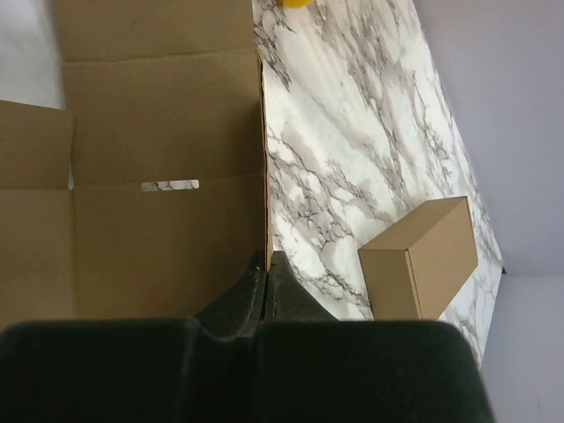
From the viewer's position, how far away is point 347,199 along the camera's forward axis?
344mm

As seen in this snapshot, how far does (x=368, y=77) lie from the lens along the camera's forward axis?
0.389 m

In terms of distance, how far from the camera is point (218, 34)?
0.167 meters

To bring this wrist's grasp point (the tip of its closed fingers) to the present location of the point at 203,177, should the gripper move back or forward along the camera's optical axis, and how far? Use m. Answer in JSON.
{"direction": "forward", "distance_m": 0.025}

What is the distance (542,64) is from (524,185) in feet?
0.686

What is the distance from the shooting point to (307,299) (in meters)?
0.092

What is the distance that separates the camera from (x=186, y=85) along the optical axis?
0.170 meters

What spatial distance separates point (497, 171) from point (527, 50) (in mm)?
205

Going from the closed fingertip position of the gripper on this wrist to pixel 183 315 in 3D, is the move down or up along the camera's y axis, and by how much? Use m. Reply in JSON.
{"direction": "down", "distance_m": 0.031}

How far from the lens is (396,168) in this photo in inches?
16.39

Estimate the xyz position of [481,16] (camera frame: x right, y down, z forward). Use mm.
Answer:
(266, -266, 461)

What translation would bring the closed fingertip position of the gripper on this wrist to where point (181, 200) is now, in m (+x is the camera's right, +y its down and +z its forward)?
(-0.045, -0.026, 0.025)

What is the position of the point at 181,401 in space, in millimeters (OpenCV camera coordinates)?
(-10, 19, 34)

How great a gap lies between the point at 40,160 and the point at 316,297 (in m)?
0.223

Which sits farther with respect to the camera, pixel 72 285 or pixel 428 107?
pixel 428 107

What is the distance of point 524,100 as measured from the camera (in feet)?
1.647

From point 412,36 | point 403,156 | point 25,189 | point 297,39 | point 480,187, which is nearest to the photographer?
point 25,189

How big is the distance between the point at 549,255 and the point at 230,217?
725 mm

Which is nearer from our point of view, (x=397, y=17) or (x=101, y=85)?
(x=101, y=85)

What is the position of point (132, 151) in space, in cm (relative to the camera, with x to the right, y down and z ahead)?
(-7.7, -3.1, 17.4)

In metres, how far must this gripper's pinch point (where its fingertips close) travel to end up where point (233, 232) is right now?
0.031

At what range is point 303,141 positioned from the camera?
305 millimetres

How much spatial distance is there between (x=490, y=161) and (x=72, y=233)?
0.632 m

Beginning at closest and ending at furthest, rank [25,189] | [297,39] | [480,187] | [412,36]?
[25,189] < [297,39] < [412,36] < [480,187]

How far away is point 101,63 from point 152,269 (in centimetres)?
10.6

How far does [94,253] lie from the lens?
0.173 meters
